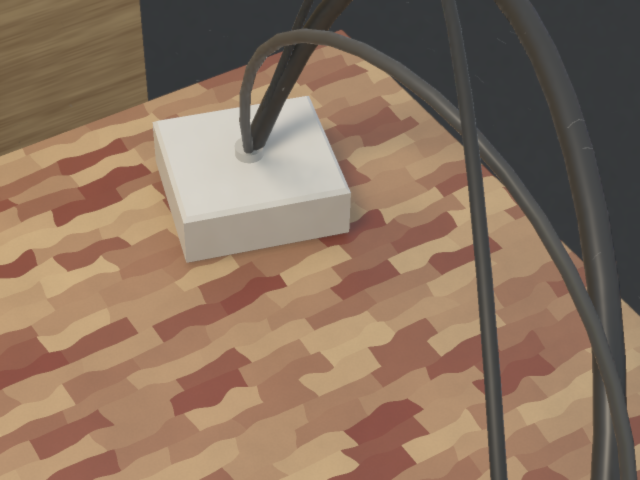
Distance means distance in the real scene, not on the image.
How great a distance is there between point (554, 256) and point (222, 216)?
0.875ft

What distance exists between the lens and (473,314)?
64.7 centimetres

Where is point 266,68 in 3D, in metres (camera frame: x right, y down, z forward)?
(-0.029, -0.093, 0.769)

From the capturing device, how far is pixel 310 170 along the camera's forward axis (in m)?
0.669

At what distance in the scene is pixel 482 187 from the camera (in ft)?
1.222

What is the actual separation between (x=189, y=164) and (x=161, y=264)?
4.9 cm

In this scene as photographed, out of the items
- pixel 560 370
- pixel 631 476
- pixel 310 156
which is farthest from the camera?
pixel 310 156

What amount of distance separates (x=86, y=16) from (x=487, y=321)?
2.548ft

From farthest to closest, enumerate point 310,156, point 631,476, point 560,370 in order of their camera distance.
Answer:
point 310,156 > point 560,370 > point 631,476

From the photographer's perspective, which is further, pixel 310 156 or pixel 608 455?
pixel 310 156

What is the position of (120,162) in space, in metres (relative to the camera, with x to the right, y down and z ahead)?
(-0.100, -0.039, 0.714)

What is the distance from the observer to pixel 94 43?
109.4cm

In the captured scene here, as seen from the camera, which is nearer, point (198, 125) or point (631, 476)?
point (631, 476)

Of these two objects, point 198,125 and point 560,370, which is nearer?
point 560,370

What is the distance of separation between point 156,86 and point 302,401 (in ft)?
5.044

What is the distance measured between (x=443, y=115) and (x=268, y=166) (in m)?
0.255

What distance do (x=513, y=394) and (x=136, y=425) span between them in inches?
6.39

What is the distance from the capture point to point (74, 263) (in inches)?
26.16

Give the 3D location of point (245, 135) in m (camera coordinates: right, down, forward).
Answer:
(-0.034, -0.047, 0.644)

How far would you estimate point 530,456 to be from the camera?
0.592m

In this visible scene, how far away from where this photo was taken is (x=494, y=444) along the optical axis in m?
0.341

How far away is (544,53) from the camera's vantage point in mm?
492

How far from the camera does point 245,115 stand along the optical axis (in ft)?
2.024
